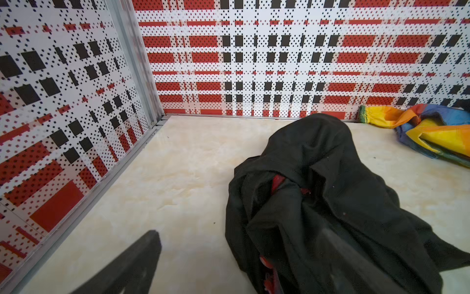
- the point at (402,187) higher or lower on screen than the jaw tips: higher
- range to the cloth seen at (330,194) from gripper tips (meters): 0.12
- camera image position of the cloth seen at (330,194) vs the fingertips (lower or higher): higher
